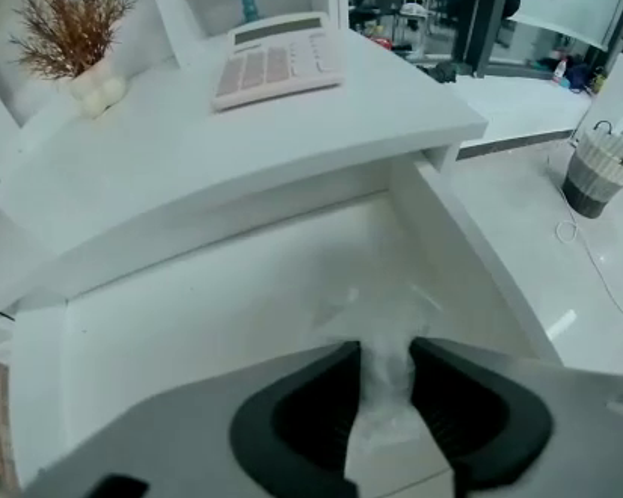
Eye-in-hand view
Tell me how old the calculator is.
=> The calculator's age can't be told from the photo.
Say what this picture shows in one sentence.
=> It shows a close-up view of a gripper reaching into an open white drawer beneath a white surface in a bright indoor space.
I want to know how far the open drawer at pixel (175, 335) is from the camera. Round it.
=> about 24 cm
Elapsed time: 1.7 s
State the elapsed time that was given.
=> The elapsed time given is 1.7 s.
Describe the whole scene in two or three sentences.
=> A gripper with dark fingers holds something whitish and translucent over an open white compartment. On the white surface above it are a calculator and a pale vase of brown dried sprigs. To the right, a basket or bin and a thin white cable are on a light floor, with a cluttered area further back.
Of the spot at (230, 61) and the spot at (495, 35), which lies nearer to the camera?
=> the spot at (230, 61)
Is the spot at (195, 189) nearer than 7.7 cm to the camera or not?
=> no
